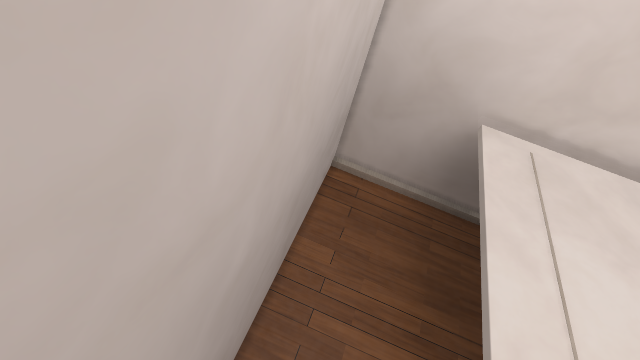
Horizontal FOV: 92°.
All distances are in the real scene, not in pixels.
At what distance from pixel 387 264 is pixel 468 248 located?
0.60 m

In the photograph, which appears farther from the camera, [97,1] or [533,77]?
[533,77]

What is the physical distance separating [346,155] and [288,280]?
0.98m

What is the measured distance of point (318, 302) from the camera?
5.183ft

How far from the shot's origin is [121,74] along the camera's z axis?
213 mm

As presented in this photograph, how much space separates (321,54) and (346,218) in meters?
1.37

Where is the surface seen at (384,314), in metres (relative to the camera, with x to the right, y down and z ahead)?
(0.336, 0.701, 1.606)

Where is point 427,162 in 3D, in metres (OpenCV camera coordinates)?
(0.704, -0.115, 2.018)

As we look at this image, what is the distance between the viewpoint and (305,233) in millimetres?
1836

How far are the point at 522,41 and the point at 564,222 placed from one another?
823 mm

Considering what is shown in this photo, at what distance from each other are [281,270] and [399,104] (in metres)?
1.16

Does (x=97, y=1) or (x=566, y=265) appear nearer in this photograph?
(x=97, y=1)

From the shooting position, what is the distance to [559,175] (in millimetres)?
1453

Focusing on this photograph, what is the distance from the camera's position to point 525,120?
1.63m

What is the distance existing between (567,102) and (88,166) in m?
1.93

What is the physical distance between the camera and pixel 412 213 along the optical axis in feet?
6.92

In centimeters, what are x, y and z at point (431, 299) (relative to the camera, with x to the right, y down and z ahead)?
(62.0, 66.4, 171.5)

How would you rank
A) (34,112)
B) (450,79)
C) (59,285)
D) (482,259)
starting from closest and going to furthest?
(34,112)
(59,285)
(482,259)
(450,79)

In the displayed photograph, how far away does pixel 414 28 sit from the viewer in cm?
152.3

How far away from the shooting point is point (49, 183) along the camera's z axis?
19.4 cm

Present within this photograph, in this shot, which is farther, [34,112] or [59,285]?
[59,285]

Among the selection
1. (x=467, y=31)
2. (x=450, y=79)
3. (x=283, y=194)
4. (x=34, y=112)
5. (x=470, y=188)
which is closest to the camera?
(x=34, y=112)

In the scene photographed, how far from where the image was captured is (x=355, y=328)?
1531 millimetres
